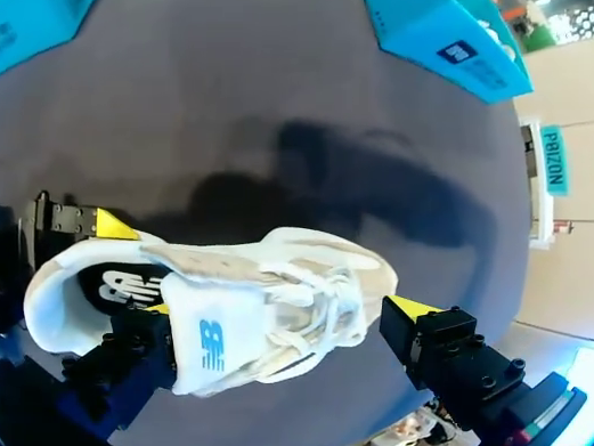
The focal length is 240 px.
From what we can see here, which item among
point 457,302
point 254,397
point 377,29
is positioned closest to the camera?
point 254,397

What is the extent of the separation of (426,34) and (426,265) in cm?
31.4

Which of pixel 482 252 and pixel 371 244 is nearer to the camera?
pixel 371 244

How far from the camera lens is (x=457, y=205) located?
32.0 cm

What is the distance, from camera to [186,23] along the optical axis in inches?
6.73

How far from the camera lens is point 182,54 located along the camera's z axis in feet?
0.576

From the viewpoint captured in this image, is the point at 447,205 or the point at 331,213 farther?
the point at 447,205

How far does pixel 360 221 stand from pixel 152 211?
0.207 m

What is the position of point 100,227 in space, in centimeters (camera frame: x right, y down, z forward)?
(-13.9, 0.5, 12.8)

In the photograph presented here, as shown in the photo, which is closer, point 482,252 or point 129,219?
point 129,219

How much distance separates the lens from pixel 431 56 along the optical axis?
0.829 feet

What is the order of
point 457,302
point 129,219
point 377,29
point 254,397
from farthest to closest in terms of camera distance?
point 457,302 → point 377,29 → point 254,397 → point 129,219

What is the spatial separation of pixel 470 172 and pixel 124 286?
1.610 ft

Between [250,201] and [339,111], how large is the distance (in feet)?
0.448

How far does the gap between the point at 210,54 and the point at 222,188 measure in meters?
0.141

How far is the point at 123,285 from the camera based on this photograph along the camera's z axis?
14.1 cm

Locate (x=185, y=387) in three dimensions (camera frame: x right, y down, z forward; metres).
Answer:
(-0.046, 0.069, 0.074)

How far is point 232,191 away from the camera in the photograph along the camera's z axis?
0.673ft

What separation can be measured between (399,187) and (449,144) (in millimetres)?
148

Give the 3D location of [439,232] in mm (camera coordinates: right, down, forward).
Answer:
(205, 15, 303)

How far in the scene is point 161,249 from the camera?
10.6 centimetres

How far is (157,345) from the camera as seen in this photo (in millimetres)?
65

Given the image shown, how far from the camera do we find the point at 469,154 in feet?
1.091
